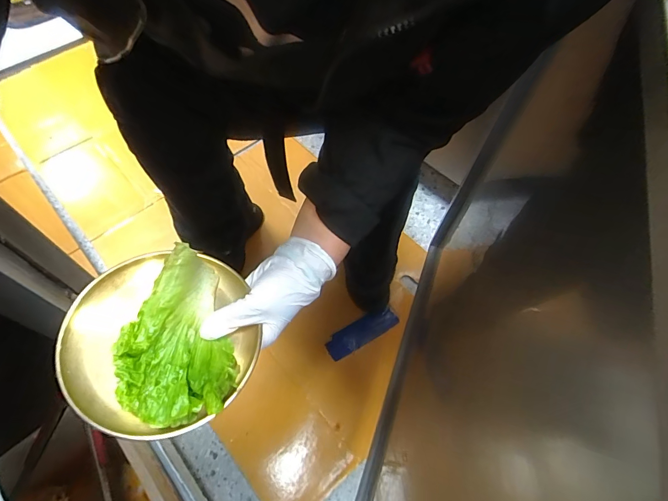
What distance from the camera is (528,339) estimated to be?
615mm

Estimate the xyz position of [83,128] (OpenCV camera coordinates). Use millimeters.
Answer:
(-764, -372, 1101)

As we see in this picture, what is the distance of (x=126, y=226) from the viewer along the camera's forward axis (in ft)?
3.134

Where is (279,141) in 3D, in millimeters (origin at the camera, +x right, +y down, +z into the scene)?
(-71, -142, 478)

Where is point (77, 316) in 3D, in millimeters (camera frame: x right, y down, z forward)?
(-227, 59, 317)

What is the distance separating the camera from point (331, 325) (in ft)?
2.669

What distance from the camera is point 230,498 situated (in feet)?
2.115

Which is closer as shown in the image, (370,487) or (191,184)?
(370,487)

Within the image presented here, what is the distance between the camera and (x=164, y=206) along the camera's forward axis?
93.6 cm

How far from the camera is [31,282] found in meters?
0.571

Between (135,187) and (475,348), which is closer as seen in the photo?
(475,348)

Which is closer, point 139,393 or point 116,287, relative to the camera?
point 139,393

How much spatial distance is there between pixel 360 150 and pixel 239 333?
20.9 cm

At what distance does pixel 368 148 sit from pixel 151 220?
29.99 inches

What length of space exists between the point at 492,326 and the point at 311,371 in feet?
1.221

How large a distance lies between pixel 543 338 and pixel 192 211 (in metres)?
0.614

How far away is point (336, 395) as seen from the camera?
742 millimetres

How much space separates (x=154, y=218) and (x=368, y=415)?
27.40 inches

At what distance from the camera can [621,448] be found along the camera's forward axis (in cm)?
32.8

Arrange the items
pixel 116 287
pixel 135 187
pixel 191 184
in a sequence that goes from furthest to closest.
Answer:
pixel 135 187 > pixel 191 184 > pixel 116 287

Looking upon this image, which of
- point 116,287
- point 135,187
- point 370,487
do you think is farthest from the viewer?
point 135,187

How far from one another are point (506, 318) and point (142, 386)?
24.35 inches

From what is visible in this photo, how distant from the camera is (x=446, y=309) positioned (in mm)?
860
